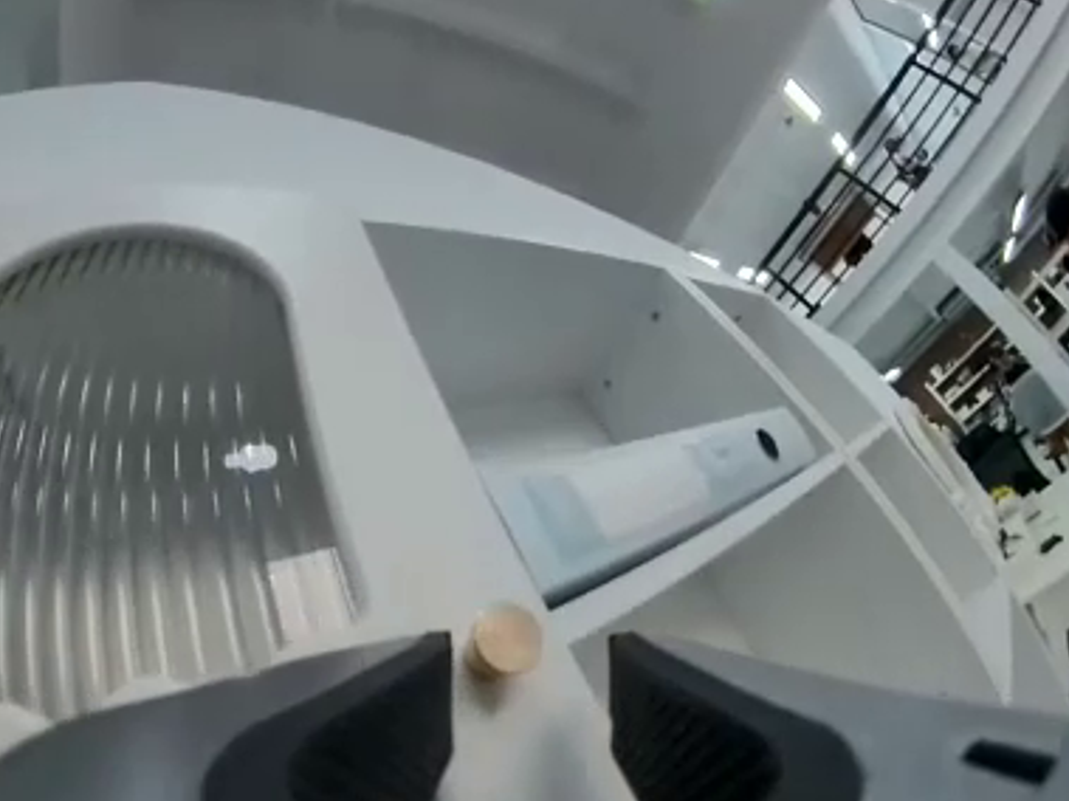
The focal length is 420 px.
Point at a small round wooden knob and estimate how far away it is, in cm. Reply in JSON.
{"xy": [506, 633], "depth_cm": 12.5}
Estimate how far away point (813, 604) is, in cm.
40.4
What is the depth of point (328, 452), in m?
0.15
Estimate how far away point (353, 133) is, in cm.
120.6
